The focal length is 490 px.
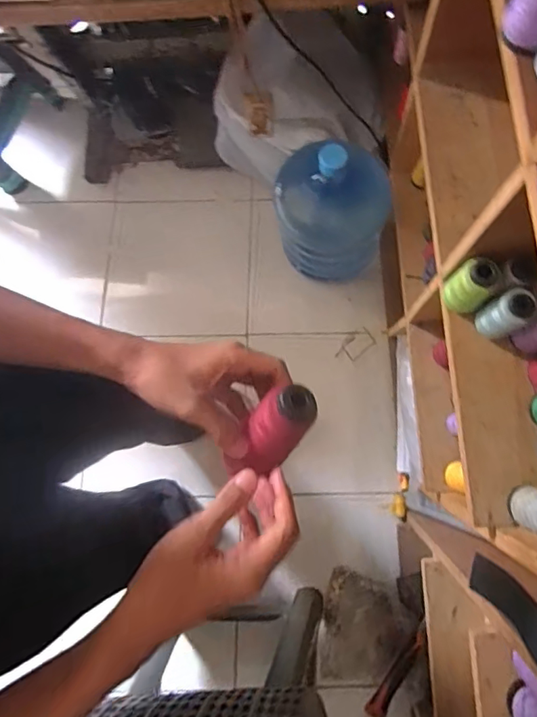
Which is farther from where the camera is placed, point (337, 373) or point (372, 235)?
point (337, 373)

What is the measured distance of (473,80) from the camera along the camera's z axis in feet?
2.24

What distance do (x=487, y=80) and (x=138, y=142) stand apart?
1.06 metres

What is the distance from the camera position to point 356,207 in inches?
40.18

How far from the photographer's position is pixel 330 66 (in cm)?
111.6

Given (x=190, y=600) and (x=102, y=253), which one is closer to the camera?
(x=190, y=600)

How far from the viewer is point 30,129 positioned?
1.39 metres

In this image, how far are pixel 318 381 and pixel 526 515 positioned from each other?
83.5 centimetres

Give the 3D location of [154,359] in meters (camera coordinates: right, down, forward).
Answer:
(-0.085, -0.004, 0.399)

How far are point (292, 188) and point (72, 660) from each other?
920 mm

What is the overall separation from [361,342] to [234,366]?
0.94 metres

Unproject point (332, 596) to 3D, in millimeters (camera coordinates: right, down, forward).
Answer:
(157, 523, 1227)

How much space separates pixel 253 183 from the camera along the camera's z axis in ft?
4.51

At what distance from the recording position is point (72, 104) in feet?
4.75

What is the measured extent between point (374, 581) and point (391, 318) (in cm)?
60.1

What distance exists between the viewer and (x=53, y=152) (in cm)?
140.8

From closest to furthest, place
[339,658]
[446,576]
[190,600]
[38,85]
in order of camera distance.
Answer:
[190,600] → [446,576] → [339,658] → [38,85]

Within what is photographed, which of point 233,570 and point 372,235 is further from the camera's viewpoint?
point 372,235

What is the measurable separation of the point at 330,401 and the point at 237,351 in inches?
39.49

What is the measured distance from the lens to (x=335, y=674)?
4.080 ft

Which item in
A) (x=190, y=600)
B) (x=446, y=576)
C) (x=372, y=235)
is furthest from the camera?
(x=372, y=235)

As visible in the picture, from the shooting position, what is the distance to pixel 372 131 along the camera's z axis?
1128mm

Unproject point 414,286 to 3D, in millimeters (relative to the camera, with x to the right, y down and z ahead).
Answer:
(300, -151, 958)
